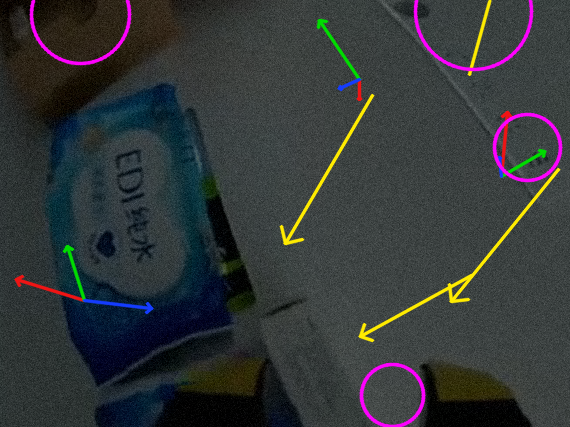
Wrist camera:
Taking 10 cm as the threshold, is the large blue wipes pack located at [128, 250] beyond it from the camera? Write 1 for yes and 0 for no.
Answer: 1
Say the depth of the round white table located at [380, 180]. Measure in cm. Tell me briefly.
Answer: I'd estimate 25.5 cm.
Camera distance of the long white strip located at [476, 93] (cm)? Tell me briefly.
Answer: 28.9 cm from the camera.
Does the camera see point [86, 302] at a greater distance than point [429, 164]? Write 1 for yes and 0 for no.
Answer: 0
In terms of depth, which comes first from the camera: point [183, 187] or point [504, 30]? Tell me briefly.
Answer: It looks like point [183, 187] is nearer.
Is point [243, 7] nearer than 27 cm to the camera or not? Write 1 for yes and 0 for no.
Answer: 0
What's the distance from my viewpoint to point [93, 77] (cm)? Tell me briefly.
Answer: I'd estimate 28.3 cm.
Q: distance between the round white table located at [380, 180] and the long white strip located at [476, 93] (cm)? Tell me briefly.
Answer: ~14.0 cm
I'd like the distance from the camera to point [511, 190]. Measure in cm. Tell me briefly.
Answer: It's roughly 24.8 cm from the lens.
